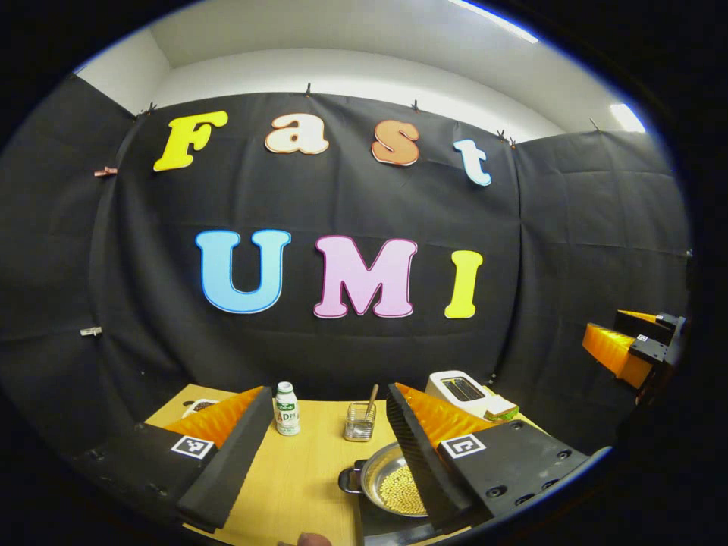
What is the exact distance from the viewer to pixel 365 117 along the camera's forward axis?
31.11 inches

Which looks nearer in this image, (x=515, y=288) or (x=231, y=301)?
(x=231, y=301)

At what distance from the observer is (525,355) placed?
94.2 centimetres

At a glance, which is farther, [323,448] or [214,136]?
[214,136]

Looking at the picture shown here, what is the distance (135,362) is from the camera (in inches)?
23.05

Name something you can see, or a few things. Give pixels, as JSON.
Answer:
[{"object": "pot", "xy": [348, 479]}, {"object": "table", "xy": [296, 470]}]

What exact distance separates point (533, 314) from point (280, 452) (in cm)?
118.4

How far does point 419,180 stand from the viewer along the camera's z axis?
0.847m

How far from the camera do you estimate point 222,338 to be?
2.312 ft

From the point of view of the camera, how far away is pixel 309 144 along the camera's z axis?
2.461ft

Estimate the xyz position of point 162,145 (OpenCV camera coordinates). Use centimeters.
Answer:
(-79.3, -61.8, 60.3)

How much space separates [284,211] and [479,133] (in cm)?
104.0

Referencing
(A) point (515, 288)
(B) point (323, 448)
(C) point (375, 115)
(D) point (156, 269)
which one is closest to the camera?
(B) point (323, 448)

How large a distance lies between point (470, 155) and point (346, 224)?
0.689m

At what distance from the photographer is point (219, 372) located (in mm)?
696

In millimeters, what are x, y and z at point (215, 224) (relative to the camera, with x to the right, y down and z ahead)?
(-489, -192, 687)

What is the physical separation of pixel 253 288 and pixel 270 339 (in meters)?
0.207

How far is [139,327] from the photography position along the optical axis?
605mm
